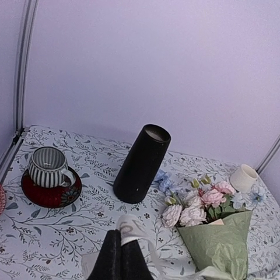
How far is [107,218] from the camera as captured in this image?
0.46 metres

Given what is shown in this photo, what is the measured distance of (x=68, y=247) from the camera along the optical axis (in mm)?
363

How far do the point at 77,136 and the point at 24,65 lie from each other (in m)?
0.31

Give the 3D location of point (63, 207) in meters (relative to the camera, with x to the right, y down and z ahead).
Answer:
(-0.182, 0.167, 0.439)

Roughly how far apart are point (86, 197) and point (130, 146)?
1.009 ft

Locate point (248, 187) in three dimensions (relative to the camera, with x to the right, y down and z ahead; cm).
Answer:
(45.5, 19.6, 73.1)

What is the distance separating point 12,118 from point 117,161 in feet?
1.28

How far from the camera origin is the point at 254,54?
24.60 inches

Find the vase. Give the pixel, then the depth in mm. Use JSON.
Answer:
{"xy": [142, 164], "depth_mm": 455}

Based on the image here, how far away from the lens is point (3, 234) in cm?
31.9

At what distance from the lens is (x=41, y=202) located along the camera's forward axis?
0.41 meters

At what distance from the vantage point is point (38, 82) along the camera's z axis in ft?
1.87

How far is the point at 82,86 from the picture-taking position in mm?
610

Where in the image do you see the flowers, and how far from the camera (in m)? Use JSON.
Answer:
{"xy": [198, 201], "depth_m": 0.521}

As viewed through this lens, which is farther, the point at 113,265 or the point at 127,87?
the point at 127,87

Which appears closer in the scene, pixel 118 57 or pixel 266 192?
pixel 118 57

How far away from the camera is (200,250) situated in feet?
1.34

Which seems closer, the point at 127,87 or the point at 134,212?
the point at 134,212

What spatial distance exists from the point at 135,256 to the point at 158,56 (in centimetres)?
61.3
